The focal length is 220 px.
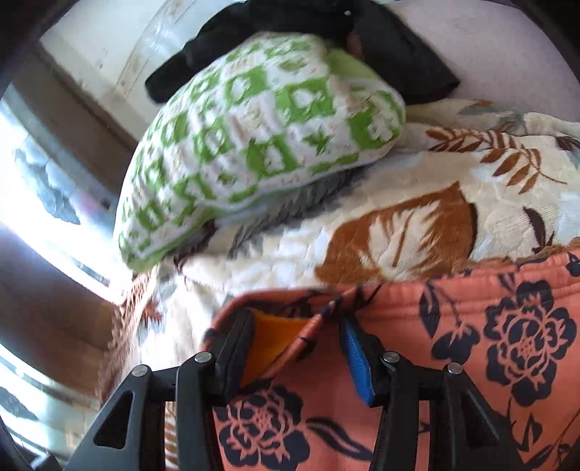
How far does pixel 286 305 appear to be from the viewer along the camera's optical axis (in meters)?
0.131

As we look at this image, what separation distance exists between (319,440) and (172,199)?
0.253 m

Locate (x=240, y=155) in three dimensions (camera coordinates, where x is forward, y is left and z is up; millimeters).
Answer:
(174, 46, 86)

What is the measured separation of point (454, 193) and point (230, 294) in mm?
213

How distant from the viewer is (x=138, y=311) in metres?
0.324

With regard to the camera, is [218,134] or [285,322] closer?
[285,322]

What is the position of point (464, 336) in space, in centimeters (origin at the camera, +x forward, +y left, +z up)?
(8.2, -8.6, -4.1)

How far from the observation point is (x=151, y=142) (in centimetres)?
18.4

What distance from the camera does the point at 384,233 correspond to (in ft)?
0.498

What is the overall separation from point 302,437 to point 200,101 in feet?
0.872

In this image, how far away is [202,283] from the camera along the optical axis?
22.9 centimetres

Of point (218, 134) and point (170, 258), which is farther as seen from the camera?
point (170, 258)

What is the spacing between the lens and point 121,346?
0.303 meters

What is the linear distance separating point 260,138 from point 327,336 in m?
0.154

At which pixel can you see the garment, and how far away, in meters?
[471,344], 0.078 meters

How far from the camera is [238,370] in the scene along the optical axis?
7.8 cm

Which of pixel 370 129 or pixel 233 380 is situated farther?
pixel 370 129

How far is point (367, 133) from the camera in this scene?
15.1 centimetres
